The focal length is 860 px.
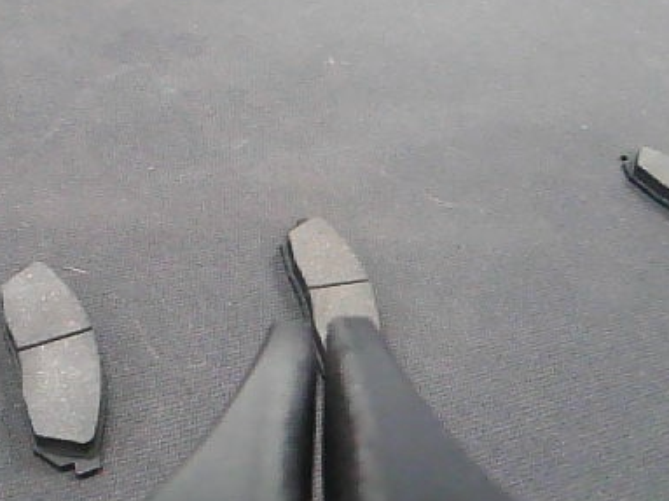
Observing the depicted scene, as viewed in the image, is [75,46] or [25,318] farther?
[75,46]

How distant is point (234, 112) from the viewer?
53.6 centimetres

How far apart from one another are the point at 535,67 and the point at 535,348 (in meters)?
0.266

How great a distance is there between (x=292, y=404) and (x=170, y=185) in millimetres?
392

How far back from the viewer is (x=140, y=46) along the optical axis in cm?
57.1

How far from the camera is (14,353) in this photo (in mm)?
383

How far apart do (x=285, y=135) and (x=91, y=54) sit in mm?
145

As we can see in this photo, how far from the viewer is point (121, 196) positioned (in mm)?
469

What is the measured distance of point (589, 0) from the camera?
0.717 m

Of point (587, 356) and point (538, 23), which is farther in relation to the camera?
point (538, 23)

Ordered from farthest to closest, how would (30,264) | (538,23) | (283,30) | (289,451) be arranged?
(538,23) → (283,30) → (30,264) → (289,451)

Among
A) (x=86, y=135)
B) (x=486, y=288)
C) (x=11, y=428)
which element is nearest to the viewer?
(x=11, y=428)

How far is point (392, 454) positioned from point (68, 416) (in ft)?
0.975

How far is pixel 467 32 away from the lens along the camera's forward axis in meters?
0.651

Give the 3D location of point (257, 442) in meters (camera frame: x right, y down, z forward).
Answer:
(-0.008, 0.020, 0.094)

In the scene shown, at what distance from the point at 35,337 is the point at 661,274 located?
33.5 cm

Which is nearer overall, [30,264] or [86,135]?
[30,264]

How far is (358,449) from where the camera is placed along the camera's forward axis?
0.092 metres

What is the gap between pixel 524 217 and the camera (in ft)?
1.673

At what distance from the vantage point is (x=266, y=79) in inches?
22.29

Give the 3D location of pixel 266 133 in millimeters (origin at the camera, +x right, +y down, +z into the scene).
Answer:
(-42, -72, 527)

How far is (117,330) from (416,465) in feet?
1.113

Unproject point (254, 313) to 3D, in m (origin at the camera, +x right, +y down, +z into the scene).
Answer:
(-0.040, 0.031, 0.429)
